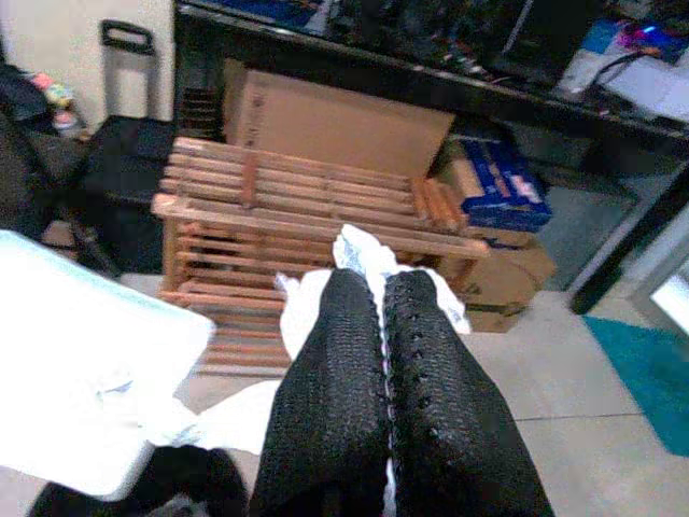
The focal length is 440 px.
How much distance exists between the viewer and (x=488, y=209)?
105.1cm

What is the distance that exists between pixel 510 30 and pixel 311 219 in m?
0.56

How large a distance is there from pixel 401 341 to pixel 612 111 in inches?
48.74

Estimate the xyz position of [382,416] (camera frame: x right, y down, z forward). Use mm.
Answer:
(6, 23, 60)

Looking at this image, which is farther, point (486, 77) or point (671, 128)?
point (671, 128)

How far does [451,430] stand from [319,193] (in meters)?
0.79

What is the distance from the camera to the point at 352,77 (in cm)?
87.1

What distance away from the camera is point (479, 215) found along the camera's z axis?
1.06 meters

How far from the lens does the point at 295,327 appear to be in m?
0.12

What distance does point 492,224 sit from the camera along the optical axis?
3.599ft

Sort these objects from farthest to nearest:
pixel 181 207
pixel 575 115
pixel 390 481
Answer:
pixel 575 115 → pixel 181 207 → pixel 390 481

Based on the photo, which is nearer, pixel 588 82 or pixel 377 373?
pixel 377 373

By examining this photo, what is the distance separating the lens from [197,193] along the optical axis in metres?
0.75

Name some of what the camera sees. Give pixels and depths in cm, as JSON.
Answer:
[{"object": "tissue", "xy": [361, 260], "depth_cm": 10.7}]

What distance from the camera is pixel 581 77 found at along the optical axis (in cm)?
108.1

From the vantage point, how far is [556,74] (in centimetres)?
93.9

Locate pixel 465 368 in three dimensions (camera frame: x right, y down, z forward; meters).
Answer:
(0.019, 0.018, 0.065)

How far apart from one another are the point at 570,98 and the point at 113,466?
3.719 ft
